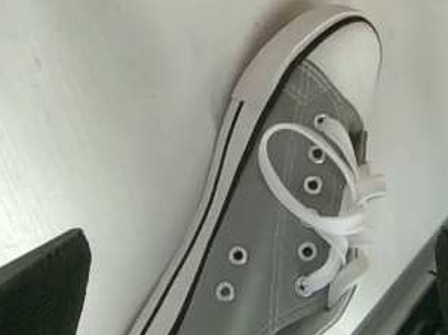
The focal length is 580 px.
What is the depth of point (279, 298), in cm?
27.3
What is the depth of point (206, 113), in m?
0.30
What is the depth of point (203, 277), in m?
0.27
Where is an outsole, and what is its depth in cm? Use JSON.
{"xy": [157, 320], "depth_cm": 27.7}
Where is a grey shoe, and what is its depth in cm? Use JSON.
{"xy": [266, 267], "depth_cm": 27.4}
